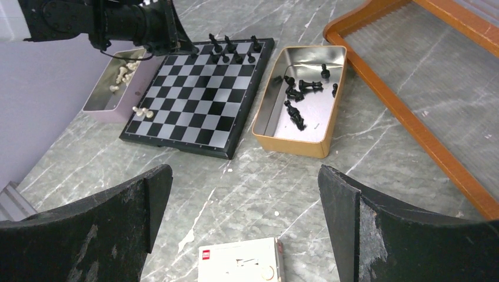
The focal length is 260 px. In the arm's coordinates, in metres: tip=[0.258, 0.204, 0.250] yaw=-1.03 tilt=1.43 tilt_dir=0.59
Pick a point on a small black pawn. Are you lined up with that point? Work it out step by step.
Small black pawn: at (325, 73)
Spot straight below the gripper: (307, 242)
Error right in the picture: about 0.065 m
Error up in the picture: about 0.283 m
Picture right, in the arm's axes = (cos(yaw), sin(yaw)) = (cos(-1.03), sin(-1.03)) = (0.515, -0.857)
Picture up, in the arm's axes = (-sin(yaw), cos(yaw)) = (0.857, 0.515)
Move = error right * picture right + error up * picture up = 0.065 * (0.515, -0.857) + 0.283 * (0.857, 0.515) = (0.276, 0.090) m
Target = tip + move = (0.258, 0.204) + (0.276, 0.090) = (0.534, 0.294) m
Distance to move = sqrt(0.276^2 + 0.090^2) = 0.290 m
Lined up (within 0.02 m)? 0.290 >= 0.02, so no
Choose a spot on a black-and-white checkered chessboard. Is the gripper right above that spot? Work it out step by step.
Black-and-white checkered chessboard: at (198, 98)
Spot straight below the gripper: (307, 242)
Error right in the picture: about -0.190 m
Error up in the picture: about 0.289 m
Picture right, in the arm's axes = (cos(yaw), sin(yaw)) = (cos(-1.03), sin(-1.03)) = (0.515, -0.857)
Picture up, in the arm's axes = (-sin(yaw), cos(yaw)) = (0.857, 0.515)
Move = error right * picture right + error up * picture up = -0.190 * (0.515, -0.857) + 0.289 * (0.857, 0.515) = (0.150, 0.312) m
Target = tip + move = (0.258, 0.204) + (0.150, 0.312) = (0.408, 0.516) m
Distance to move = sqrt(0.150^2 + 0.312^2) = 0.346 m
Lined up (within 0.02 m)? 0.346 >= 0.02, so no
